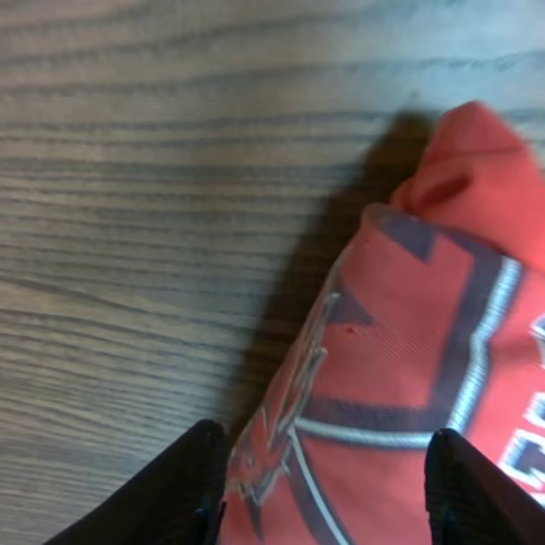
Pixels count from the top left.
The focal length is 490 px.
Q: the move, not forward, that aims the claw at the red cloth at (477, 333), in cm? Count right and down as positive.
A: 4, 0
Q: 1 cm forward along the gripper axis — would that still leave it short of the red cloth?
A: yes
